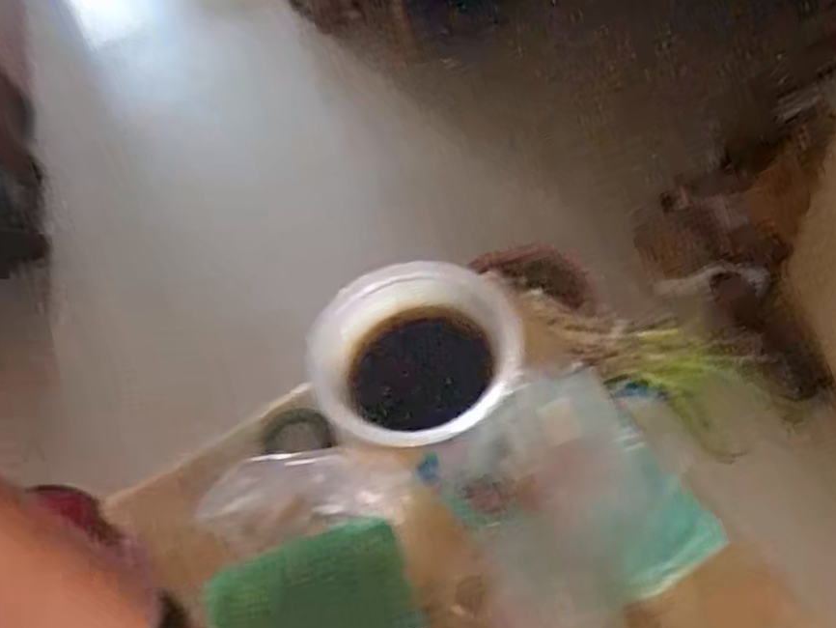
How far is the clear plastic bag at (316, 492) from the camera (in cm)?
78.6
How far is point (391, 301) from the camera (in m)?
0.87
